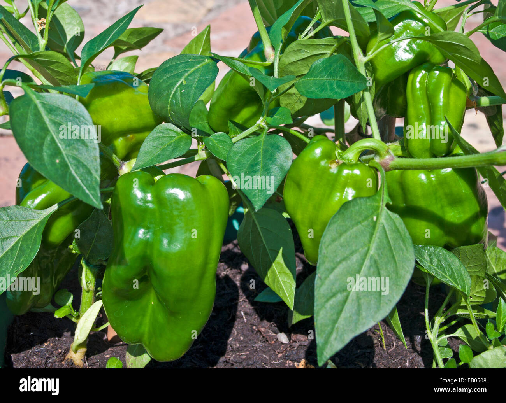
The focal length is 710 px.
Measured end to end, the green leaf located at (359,270) is approximately 0.105m.
For the ripening pepper fruit located at (164,258) versus the green leaf located at (359,270), the deeper object is the ripening pepper fruit.
The physical width of the ripening pepper fruit located at (164,258) comes out to 0.066m.
